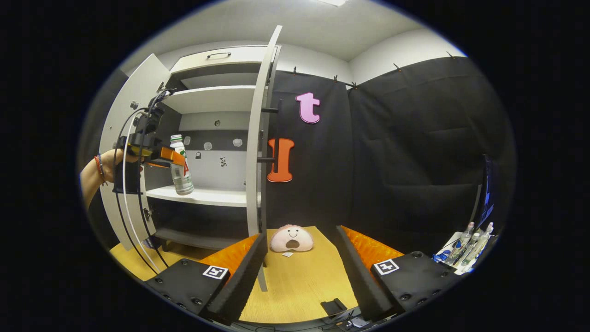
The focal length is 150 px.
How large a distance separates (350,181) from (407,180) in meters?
0.464

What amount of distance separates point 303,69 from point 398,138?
1.372m

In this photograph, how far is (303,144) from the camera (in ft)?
3.371

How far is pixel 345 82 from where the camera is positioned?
119.1 centimetres

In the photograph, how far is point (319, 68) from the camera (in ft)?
4.810

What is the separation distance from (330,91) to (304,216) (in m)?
1.204

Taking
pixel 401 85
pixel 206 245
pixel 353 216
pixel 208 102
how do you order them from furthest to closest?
pixel 353 216
pixel 401 85
pixel 208 102
pixel 206 245

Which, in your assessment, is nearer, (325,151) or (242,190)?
(242,190)

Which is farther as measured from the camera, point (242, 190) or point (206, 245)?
point (242, 190)

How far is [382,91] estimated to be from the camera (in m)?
0.863

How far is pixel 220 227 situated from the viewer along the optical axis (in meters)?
0.637

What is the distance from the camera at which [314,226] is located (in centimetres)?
104.3

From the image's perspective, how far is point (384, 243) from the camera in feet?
2.709

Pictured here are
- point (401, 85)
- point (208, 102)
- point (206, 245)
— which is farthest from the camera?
point (401, 85)

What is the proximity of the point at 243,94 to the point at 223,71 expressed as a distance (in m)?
0.208

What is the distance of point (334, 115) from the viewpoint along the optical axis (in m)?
1.110

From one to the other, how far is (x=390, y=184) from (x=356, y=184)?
29.9 cm

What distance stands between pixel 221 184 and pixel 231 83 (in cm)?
64.7

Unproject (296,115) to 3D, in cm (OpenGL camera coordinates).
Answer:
(0.5, 45.9, -102.9)

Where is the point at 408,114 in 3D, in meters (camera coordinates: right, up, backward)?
(0.751, 0.417, -0.710)

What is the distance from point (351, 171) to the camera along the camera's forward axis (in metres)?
1.126

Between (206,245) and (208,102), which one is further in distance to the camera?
(208,102)

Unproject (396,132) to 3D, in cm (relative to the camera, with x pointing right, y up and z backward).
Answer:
(69.3, 29.0, -82.1)
